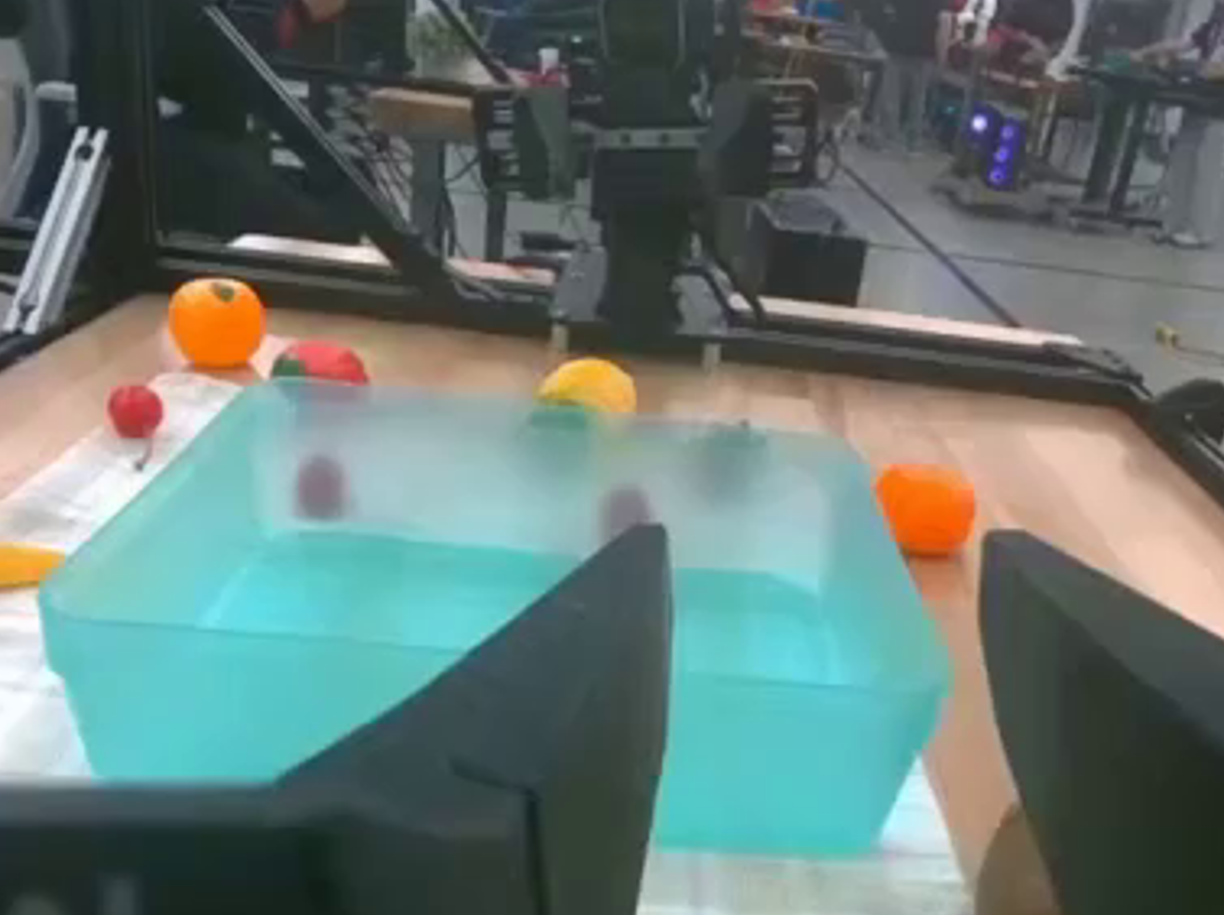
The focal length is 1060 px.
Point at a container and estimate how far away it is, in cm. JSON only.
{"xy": [277, 592], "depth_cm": 40.8}
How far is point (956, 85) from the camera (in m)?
4.928
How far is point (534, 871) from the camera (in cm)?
6.5
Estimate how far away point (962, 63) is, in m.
4.896
